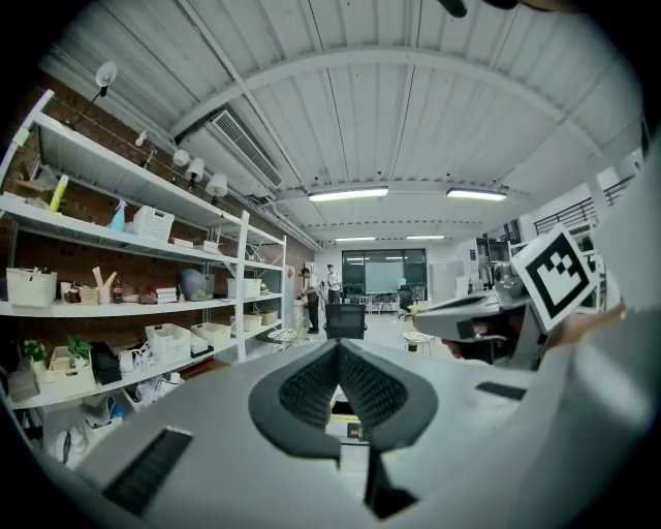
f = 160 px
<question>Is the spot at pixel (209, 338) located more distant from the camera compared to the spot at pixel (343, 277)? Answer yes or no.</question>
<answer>no</answer>
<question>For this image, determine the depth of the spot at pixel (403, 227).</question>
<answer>~4.28 metres</answer>
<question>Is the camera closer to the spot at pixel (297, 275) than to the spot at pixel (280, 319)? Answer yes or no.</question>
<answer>no</answer>
